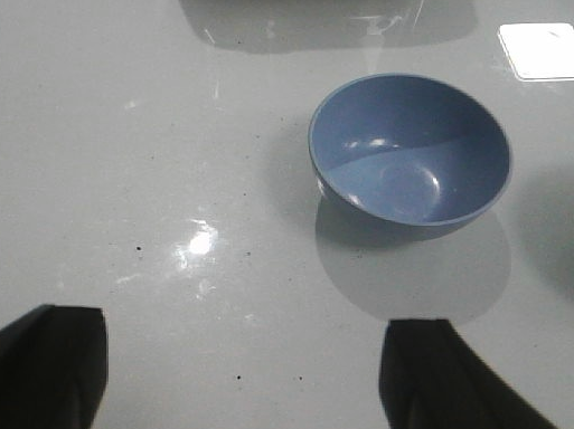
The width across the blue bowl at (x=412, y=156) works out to 13.2 centimetres.
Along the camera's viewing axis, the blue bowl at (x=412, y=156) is 42.5 centimetres out.
